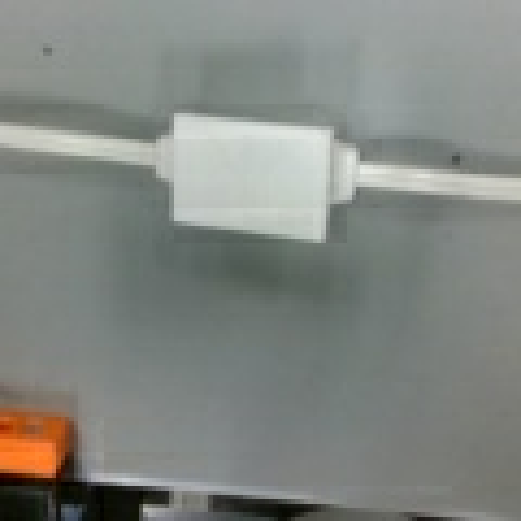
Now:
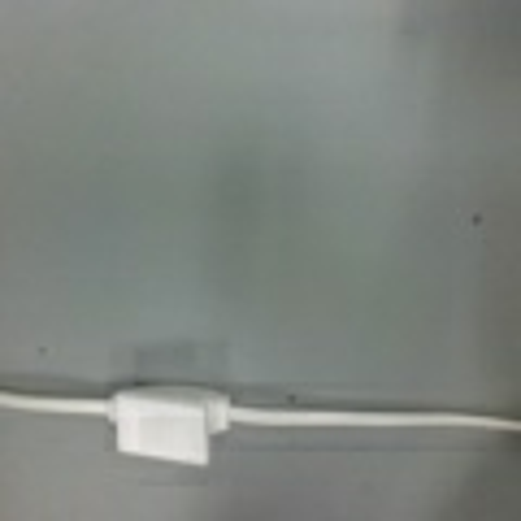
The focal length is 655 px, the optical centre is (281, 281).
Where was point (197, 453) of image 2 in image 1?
[308, 223]
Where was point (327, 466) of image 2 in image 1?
[500, 283]
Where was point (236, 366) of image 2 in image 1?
[371, 94]
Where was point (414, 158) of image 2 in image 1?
out of view
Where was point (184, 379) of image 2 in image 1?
[282, 116]
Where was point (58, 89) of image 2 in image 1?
out of view
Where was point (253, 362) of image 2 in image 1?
[402, 86]
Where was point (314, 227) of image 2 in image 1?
out of view
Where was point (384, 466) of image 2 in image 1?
out of view
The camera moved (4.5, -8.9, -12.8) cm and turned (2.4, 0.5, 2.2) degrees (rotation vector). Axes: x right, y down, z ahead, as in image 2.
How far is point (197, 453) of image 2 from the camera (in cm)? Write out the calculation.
In image 1: (308, 223)
Lens distortion: small
Without the rotation = (308, 223) rotated by (-2.4, -0.5, -2.2) degrees = (300, 250)
Parallax in y = 250 - 453 = -203 px
Pixels from centre = 250 - 281 = -31 px
Depth = (focal length × move down - pixels from centre × move ahead) / parallax = (655 × (-8.9) - (-31) × (-12.8)) / (-203) = (-5829.5 - 396.8) / (-203) = -6226.3 / (-203) = 30.7 cm
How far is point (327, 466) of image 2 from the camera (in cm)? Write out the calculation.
In image 1: (500, 283)
Lens distortion: small
Without the rotation = (500, 283) rotated by (-2.4, -0.5, -2.2) degrees = (494, 302)
Parallax in x = 494 - 327 = 167 px
Pixels from centre = 494 - 281 = 213 px
Depth = (focal length × move right - pixels from centre × move ahead) / parallax = (655 × 4.5 - 213 × (-12.8)) / 167 = (2947.5 - (-2726.4)) / 167 = 5673.9 / 167 = 34.0 cm
